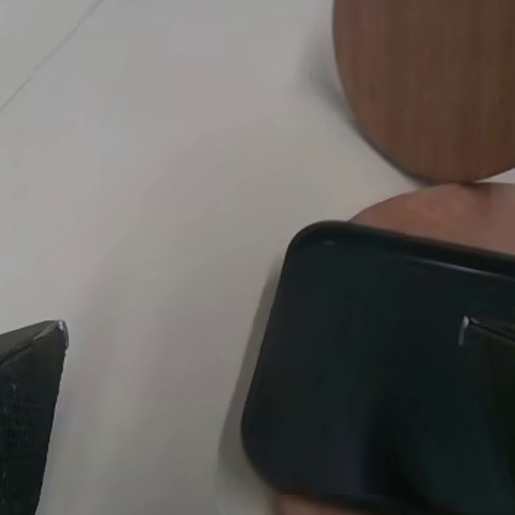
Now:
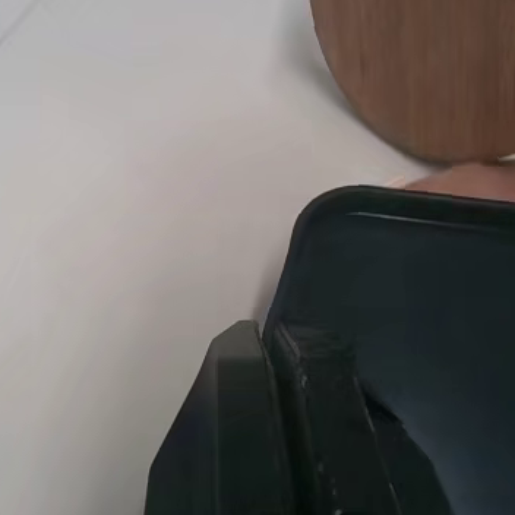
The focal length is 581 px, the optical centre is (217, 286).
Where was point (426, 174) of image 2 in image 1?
[413, 189]
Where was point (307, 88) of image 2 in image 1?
[323, 108]
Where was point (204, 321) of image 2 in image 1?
[220, 290]
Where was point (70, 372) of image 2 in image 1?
[110, 321]
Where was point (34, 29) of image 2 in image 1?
[91, 34]
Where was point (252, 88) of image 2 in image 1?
[276, 103]
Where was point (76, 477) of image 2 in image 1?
[110, 400]
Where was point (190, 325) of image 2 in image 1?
[209, 293]
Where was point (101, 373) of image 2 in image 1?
[134, 324]
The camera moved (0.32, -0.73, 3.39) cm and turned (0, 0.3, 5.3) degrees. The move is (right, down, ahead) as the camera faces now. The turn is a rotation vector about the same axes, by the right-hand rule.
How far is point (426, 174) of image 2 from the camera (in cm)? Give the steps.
In image 1: (413, 189)
Lens distortion: small
Corrected for the turn = (413, 189) rotated by (0, -0.3, -5.3) degrees = (400, 172)
Disparity in x = 400 - 426 = -26 px
Pixels from centre = 400 - 217 = 183 px
Depth = (focal length × move right - pixels from centre × move ahead) / disparity = (581 × 0.32 - 183 × 3.39) / (-26) = (185.92 - 620.37) / (-26) = -434.45 / (-26) = 16.7 cm
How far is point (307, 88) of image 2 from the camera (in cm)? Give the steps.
In image 1: (323, 108)
Lens distortion: small
Corrected for the turn = (323, 108) rotated by (0, -0.3, -5.3) degrees = (303, 99)
Disparity in y = 99 - 88 = 11 px
Pixels from centre = 99 - 286 = -187 px
Depth = (focal length × move down - pixels from centre × move ahead) / disparity = (581 × (-0.73) - (-187) × 3.39) / 11 = (-424.13 - (-633.93)) / 11 = 209.8 / 11 = 19.1 cm
